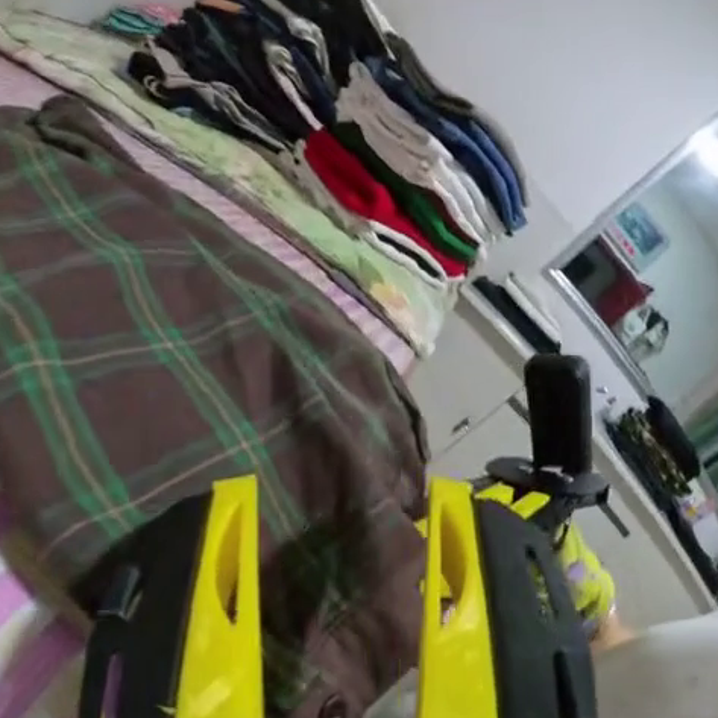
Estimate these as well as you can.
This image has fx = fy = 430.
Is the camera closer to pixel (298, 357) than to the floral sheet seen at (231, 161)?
Yes

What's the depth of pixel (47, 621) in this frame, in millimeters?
The depth is 111 millimeters.

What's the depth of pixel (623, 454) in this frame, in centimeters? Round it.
It's roughly 147 centimeters from the lens.

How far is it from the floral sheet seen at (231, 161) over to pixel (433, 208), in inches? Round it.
Best guess: 13 inches.

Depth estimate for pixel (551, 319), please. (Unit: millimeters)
Around 1612 millimeters.

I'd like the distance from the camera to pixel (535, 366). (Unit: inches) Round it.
Pixel (535, 366) sits about 12 inches away.

